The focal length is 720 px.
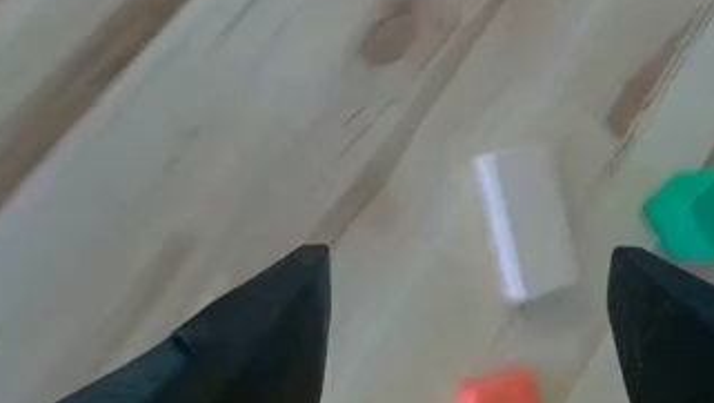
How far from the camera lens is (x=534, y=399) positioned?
0.288 metres

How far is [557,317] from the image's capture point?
0.307 meters

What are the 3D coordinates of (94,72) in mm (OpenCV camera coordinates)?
(-90, -45, 254)

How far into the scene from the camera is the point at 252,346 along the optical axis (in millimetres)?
74

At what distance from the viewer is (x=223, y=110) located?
0.267m

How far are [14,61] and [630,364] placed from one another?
223mm

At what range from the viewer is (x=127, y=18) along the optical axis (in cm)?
25.7

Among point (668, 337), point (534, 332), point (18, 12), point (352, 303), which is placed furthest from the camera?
point (534, 332)

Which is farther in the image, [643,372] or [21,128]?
[21,128]

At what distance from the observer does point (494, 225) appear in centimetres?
29.4

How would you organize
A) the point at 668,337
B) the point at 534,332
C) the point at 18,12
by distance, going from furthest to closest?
the point at 534,332, the point at 18,12, the point at 668,337

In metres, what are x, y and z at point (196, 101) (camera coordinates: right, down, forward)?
(-0.057, -0.036, 0.264)

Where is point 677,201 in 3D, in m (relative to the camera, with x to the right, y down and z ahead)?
(0.139, 0.000, 0.302)

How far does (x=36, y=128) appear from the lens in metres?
0.248

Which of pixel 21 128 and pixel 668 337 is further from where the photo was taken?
pixel 21 128

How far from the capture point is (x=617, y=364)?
1.036 ft

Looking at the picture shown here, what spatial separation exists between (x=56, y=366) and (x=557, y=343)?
19.4cm

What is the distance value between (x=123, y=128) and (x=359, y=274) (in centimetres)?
10.1

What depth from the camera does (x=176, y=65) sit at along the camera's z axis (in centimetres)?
26.2

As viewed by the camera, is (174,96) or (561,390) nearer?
(174,96)

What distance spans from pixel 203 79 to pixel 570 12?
0.162m

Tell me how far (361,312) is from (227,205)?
65 millimetres

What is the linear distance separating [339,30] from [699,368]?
0.728 feet
